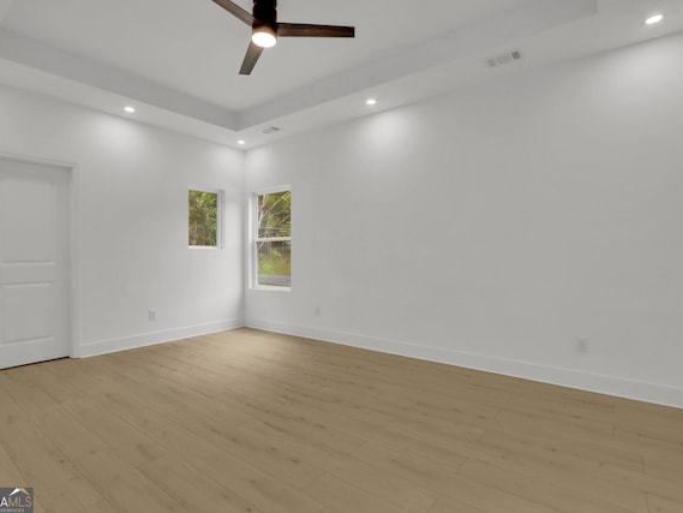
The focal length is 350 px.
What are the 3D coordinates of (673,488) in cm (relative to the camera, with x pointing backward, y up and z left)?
(-177, -116, -167)

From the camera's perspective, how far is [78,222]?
4.00 metres

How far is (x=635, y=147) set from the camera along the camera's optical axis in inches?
114

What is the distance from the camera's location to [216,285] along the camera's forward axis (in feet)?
17.8

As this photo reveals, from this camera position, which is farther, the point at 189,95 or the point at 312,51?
the point at 189,95

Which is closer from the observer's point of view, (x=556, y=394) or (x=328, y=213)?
(x=556, y=394)

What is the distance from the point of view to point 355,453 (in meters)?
2.06

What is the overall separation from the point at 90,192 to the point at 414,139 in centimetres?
382

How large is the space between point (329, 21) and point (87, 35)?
2.21 m

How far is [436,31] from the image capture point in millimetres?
3225

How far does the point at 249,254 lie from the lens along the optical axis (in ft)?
19.1

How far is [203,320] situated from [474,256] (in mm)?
3895

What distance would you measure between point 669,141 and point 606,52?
0.92 m

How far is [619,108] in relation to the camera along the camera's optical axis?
9.69ft

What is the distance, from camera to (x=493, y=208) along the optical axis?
3.56 m

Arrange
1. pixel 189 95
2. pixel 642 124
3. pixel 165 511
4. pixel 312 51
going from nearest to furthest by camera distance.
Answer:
pixel 165 511 → pixel 642 124 → pixel 312 51 → pixel 189 95

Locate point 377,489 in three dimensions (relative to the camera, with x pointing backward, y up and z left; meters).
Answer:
(-1.74, -1.15, -0.18)

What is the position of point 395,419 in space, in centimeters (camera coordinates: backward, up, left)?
(-251, -116, -38)

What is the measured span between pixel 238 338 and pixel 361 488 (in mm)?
3574

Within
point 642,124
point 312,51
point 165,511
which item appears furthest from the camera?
point 312,51

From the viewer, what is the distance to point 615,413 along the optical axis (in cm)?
260

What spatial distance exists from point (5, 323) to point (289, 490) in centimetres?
375
